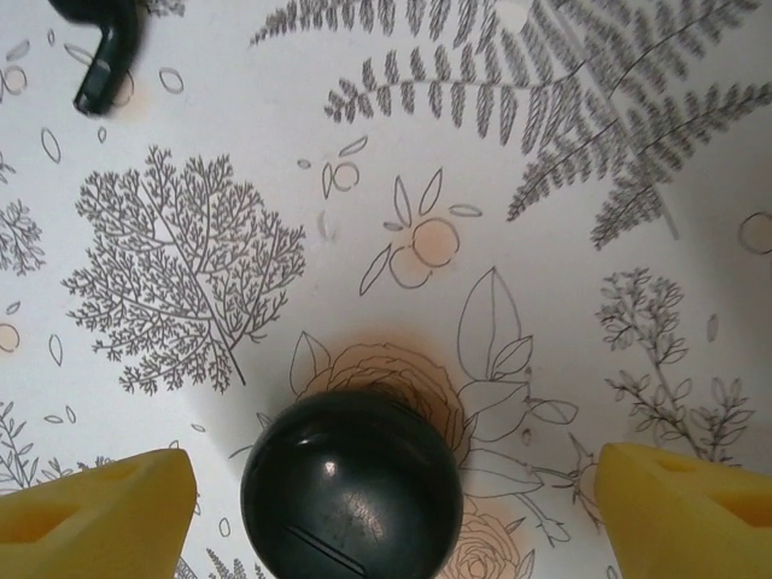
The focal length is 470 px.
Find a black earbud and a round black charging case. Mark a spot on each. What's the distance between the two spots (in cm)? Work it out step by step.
Black earbud: pixel (103, 48), depth ≈ 10.2 cm
Round black charging case: pixel (350, 489), depth ≈ 9.7 cm
Offset across the image ≈ 10.9 cm
Depth offset = 10.2 - 9.7 = 0.5 cm
Straight-line distance = sqrt(offset across the image^2 + depth offset^2) = sqrt(10.9^2 + 0.5^2) = 10.9 cm
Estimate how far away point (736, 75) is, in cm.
9.2
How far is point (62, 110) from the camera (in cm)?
11.0
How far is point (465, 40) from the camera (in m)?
0.10
